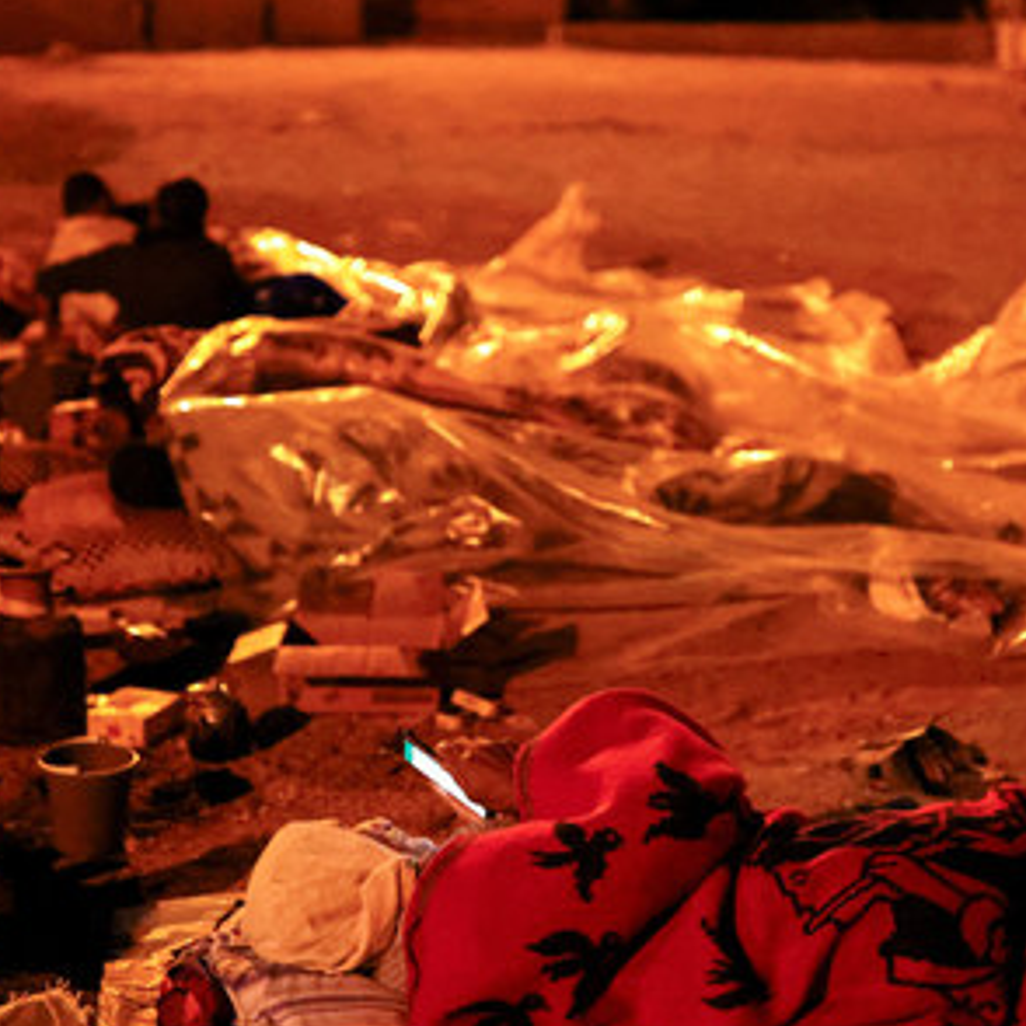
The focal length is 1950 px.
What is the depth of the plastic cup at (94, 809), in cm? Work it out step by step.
Edges: (87, 737), (87, 866)
True span ≈ 25.7 cm
Span in pixels = 866 - 737 = 129 px
Distance = focal length · true span / span in pixels = 1950 · 25.7 / 129 = 388.5 cm
